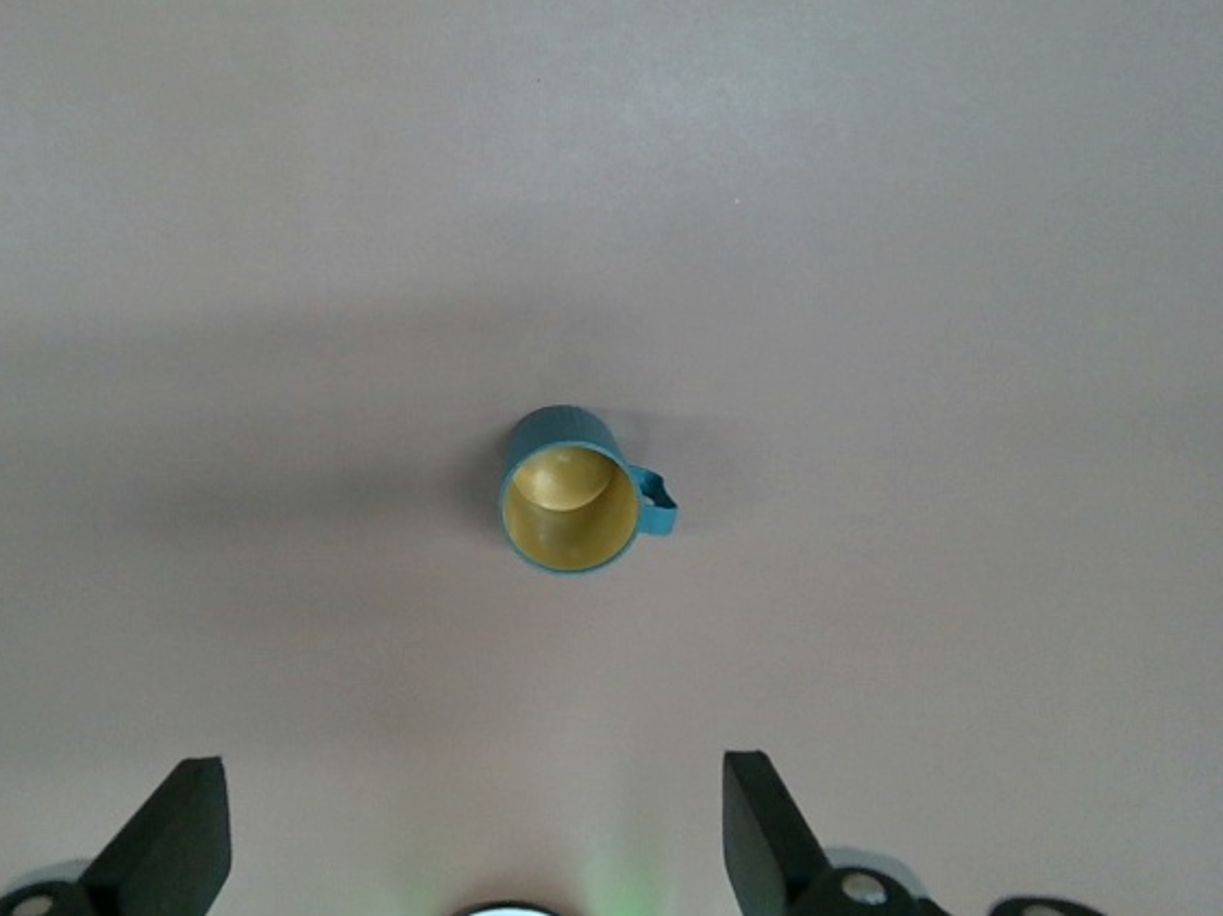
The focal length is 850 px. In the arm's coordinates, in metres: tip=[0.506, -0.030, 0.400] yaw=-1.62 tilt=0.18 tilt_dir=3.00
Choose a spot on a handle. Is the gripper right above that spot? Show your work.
Handle: at (660, 508)
Going straight down, the gripper lands at: (519, 373)
Error right in the image ≈ 0.084 m
Error up in the image ≈ -0.067 m
Image right, in the arm's axes = (cos(yaw), sin(yaw)) = (cos(-1.62), sin(-1.62)) = (-0.049, -0.999)
Image up, in the arm's axes = (-sin(yaw), cos(yaw)) = (0.999, -0.049)
Move = error right × image right + error up × image up = 0.084 × (-0.049, -0.999) + (-0.067) × (0.999, -0.049) = (-0.071, -0.081) m
New position = tip + move = (0.506, -0.030) + (-0.071, -0.081) = (0.435, -0.111) m
Distance to move = √((-0.071)² + (-0.081)²) = 0.108 m
Lined up (within 0.02 m)? 0.108 ≥ 0.02, so no
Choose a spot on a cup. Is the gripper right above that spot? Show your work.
Cup: at (573, 501)
Going straight down, the gripper lands at: (519, 373)
Error right in the image ≈ 0.035 m
Error up in the image ≈ -0.087 m
Image right, in the arm's axes = (cos(yaw), sin(yaw)) = (cos(-1.62), sin(-1.62)) = (-0.049, -0.999)
Image up, in the arm's axes = (-sin(yaw), cos(yaw)) = (0.999, -0.049)
Move = error right × image right + error up × image up = 0.035 × (-0.049, -0.999) + (-0.087) × (0.999, -0.049) = (-0.089, -0.031) m
New position = tip + move = (0.506, -0.030) + (-0.089, -0.031) = (0.417, -0.061) m
Distance to move = √((-0.089)² + (-0.031)²) = 0.094 m
Lined up (within 0.02 m)? 0.094 ≥ 0.02, so no
